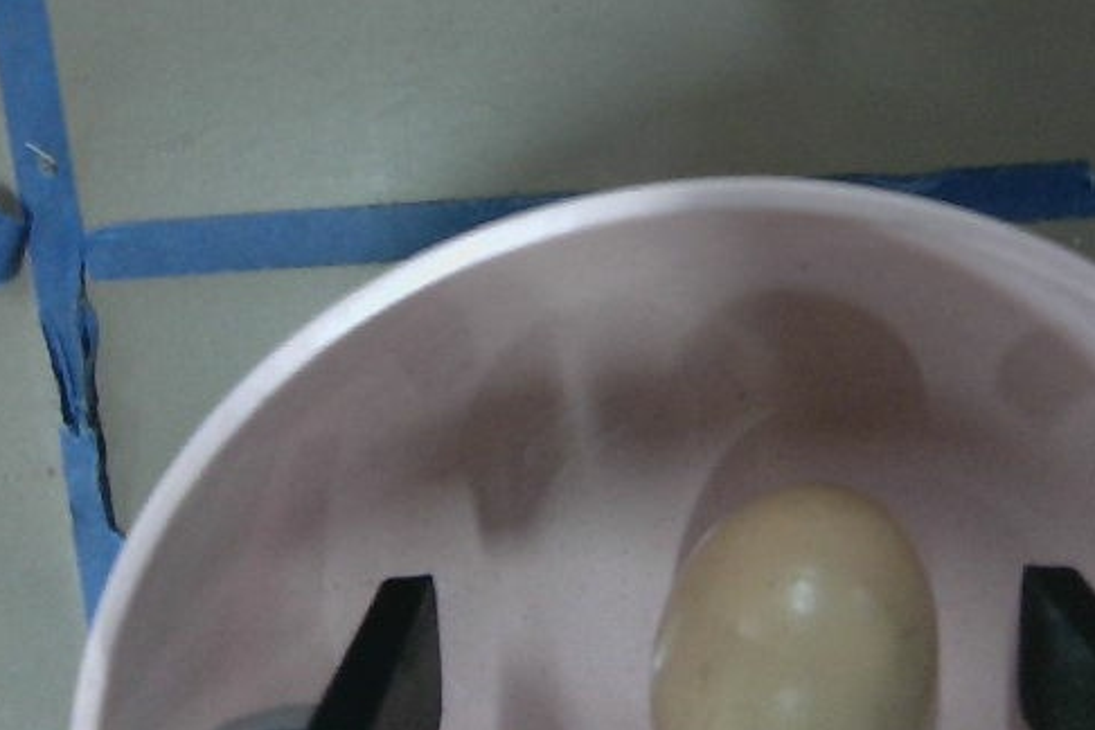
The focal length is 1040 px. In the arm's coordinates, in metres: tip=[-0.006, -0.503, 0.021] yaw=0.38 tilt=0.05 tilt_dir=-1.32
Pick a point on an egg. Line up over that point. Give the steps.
Egg: at (798, 622)
Where the gripper would land: (722, 607)
Error right in the image ≈ 0.010 m
Error up in the image ≈ 0.004 m
Image right, in the arm's axes = (cos(yaw), sin(yaw)) = (cos(0.38), sin(0.38)) = (0.929, 0.371)
Image up, in the arm's axes = (-sin(yaw), cos(yaw)) = (-0.371, 0.929)
Move = error right * image right + error up * image up = 0.010 * (0.929, 0.371) + 0.004 * (-0.371, 0.929) = (0.008, 0.007) m
Goal = tip + move = (-0.006, -0.503) + (0.008, 0.007) = (0.002, -0.496) m
Distance to move = sqrt(0.008^2 + 0.007^2) = 0.011 m
Lined up before moving (within 0.02 m)? 0.011 < 0.02, so yes
